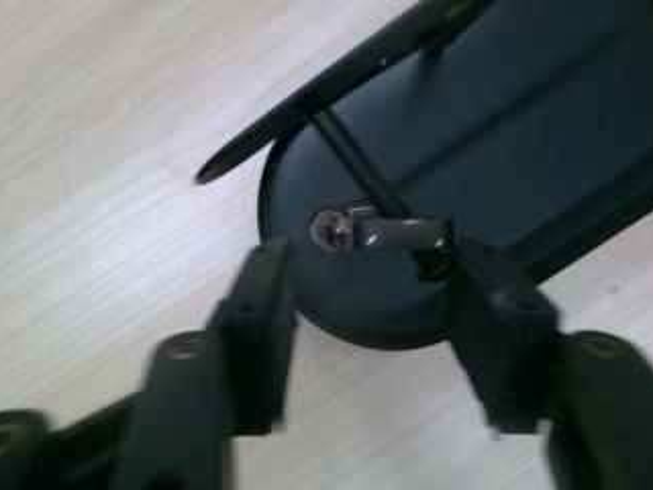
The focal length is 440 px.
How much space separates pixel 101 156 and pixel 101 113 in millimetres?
24

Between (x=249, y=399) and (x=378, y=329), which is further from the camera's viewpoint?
(x=378, y=329)

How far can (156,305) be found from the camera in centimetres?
26.5

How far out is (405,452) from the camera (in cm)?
27.9

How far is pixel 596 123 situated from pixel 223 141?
0.22m

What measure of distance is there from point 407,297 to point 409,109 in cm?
11.1

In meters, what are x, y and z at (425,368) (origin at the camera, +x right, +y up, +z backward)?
(0.061, -0.077, -0.274)

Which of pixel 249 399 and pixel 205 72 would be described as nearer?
pixel 249 399

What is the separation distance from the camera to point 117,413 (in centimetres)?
6.5

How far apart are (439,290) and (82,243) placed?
21.5 centimetres

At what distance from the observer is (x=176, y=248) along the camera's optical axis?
26.2 centimetres

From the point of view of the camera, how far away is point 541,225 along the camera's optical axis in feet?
0.88

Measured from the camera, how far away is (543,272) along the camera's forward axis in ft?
0.88

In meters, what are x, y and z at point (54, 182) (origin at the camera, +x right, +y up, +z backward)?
(-0.158, 0.036, -0.257)

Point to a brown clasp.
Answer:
(380, 231)

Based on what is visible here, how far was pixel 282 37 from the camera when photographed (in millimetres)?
254

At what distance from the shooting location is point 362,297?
268 millimetres
